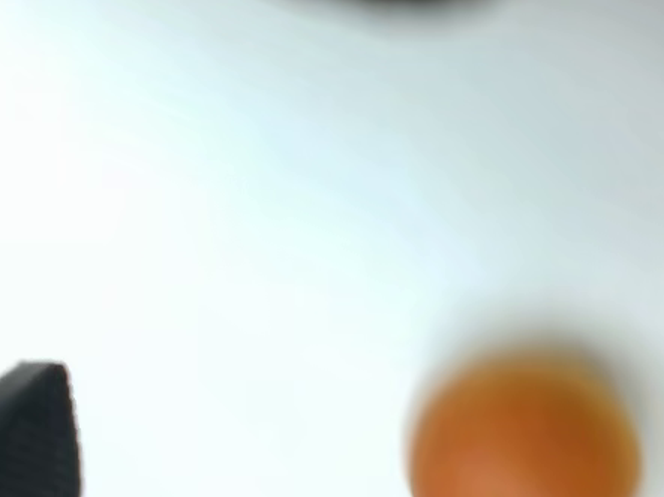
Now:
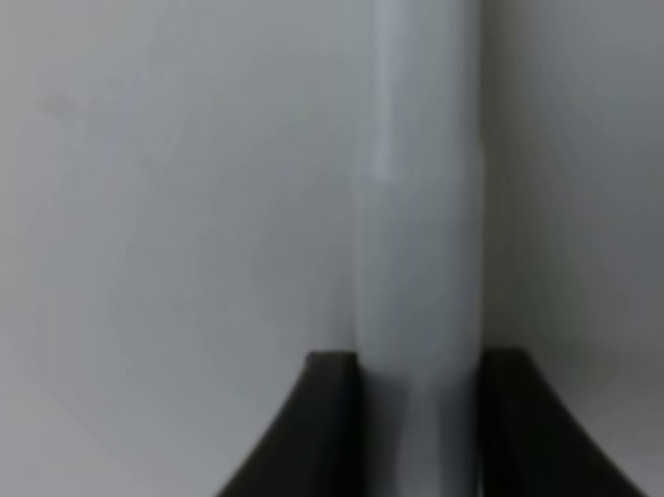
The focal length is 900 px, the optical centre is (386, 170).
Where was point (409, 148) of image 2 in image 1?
out of view
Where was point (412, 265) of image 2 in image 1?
out of view
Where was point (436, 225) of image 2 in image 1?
out of view
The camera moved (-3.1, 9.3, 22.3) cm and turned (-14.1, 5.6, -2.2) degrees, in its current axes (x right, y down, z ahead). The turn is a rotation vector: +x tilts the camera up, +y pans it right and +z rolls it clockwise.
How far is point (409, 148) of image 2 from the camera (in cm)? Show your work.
Same point in image 1: out of view, so can't triangulate
Depth ≈ 10.1 cm
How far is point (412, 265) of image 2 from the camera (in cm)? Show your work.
Same point in image 1: out of view, so can't triangulate
Depth ≈ 10.3 cm
